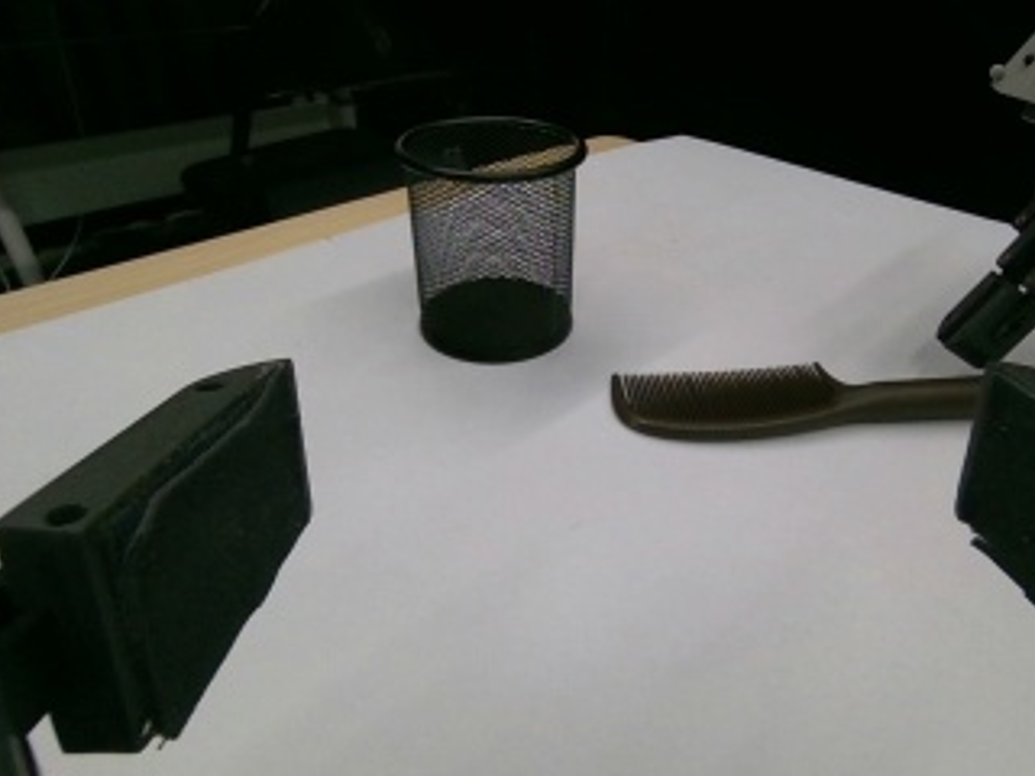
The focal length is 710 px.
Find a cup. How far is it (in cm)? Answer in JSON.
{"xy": [509, 318], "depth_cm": 34.3}
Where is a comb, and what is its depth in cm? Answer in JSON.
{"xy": [771, 399], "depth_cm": 32.7}
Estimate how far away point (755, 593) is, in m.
0.244
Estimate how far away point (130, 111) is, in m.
1.545
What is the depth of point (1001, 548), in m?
0.091
